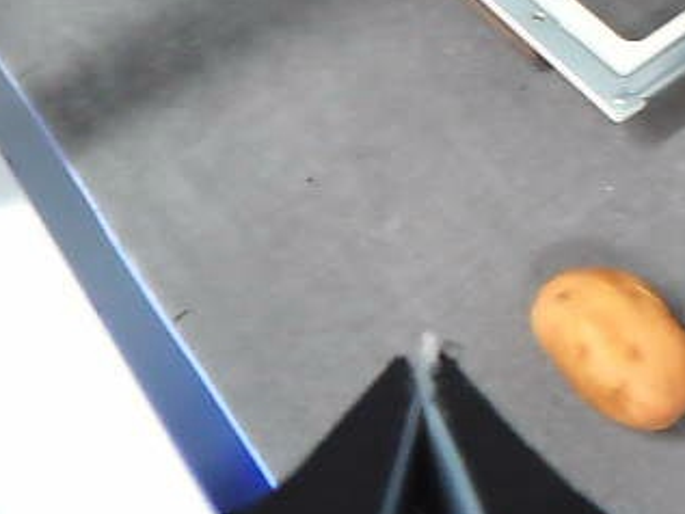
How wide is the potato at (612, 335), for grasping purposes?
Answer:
Close to 0.059 m.
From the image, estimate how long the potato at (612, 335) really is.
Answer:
I'd say 0.090 m.
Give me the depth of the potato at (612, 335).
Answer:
0.466 m from the camera.
